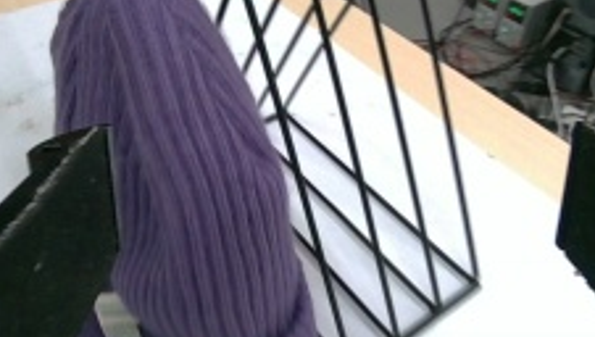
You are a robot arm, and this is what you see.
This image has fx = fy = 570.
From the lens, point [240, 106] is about 0.198 m away.
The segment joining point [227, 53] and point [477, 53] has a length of 1.601 m.
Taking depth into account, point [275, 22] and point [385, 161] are 0.205 m apart.
